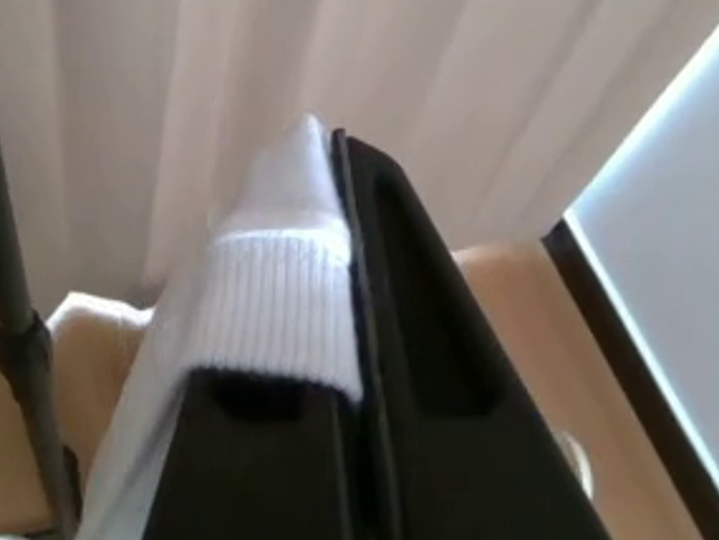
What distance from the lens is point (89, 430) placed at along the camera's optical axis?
4.060 feet

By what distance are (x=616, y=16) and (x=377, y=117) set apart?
33.5cm

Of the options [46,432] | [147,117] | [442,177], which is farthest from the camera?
[442,177]

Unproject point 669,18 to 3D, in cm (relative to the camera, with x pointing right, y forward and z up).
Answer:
(41.2, 112.4, 33.9)

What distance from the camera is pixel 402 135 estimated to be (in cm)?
115.6

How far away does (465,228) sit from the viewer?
1.477 meters

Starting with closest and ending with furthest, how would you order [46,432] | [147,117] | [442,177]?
[46,432] < [147,117] < [442,177]

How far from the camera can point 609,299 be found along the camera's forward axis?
149.7 centimetres

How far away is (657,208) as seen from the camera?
1.351 m

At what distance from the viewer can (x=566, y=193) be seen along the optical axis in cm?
147.8

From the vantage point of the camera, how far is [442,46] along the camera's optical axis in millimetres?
1020

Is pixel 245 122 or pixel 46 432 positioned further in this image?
pixel 245 122

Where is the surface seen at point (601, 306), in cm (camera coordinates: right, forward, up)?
(42.2, 152.0, -6.1)

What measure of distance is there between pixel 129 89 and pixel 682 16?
0.744m

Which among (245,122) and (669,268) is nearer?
(245,122)

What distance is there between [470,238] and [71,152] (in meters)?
0.773

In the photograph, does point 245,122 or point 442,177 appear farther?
point 442,177

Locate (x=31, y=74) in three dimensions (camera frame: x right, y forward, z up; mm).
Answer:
(-358, 838, 212)

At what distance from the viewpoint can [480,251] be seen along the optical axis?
5.167ft

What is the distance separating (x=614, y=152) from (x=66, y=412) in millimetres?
983

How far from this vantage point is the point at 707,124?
1231mm

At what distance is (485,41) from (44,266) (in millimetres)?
687

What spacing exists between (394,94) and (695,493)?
0.841 meters
